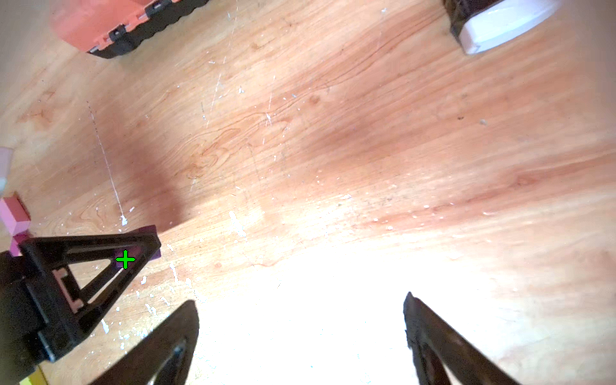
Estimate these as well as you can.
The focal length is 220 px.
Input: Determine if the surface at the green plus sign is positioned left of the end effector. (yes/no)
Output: Yes.
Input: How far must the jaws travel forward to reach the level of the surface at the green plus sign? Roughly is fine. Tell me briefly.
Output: 78 millimeters along the approach axis.
